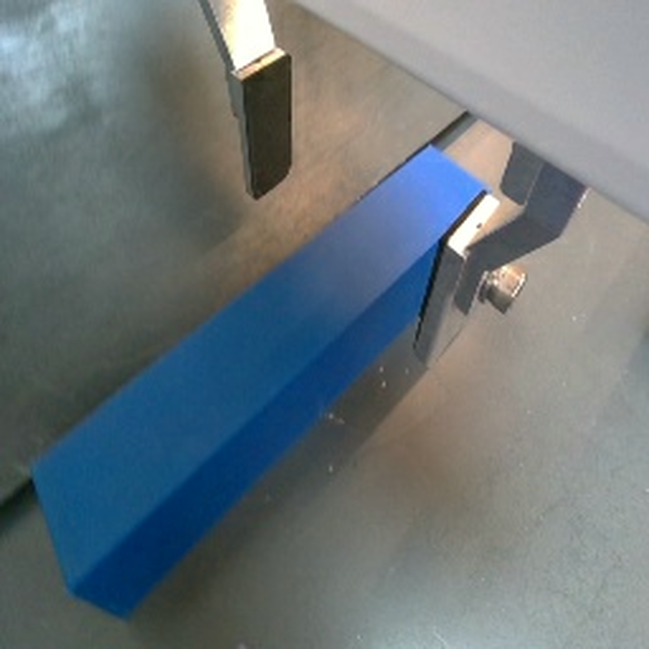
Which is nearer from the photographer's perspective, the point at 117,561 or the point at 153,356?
the point at 117,561

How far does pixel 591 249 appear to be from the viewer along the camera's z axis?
8.62 inches

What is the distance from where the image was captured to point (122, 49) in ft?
0.56

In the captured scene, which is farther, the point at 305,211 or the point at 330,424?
the point at 305,211

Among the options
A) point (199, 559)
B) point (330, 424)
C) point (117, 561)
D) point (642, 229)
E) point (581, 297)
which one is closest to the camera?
point (117, 561)

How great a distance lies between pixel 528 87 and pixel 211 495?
129mm

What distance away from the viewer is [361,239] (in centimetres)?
17.3

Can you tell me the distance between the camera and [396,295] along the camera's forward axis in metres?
0.17

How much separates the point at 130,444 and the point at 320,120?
0.513ft

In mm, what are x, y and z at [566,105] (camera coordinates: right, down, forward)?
(35, -24, 56)

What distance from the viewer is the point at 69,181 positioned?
0.531 ft

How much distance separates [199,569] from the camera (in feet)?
0.48

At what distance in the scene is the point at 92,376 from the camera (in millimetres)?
164

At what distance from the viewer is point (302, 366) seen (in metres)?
0.14

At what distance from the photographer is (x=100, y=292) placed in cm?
16.6

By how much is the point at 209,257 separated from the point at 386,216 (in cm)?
8.4

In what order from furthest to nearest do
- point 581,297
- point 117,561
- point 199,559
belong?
point 581,297
point 199,559
point 117,561

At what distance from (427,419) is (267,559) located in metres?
0.08

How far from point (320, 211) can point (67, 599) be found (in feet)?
0.55

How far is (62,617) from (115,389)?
0.06m

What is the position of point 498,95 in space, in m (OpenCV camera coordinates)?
(0.029, -0.027, 0.062)

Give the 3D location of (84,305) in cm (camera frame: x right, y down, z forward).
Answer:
(-9.6, -0.7, 16.4)

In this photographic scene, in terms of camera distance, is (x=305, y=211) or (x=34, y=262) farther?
(x=305, y=211)
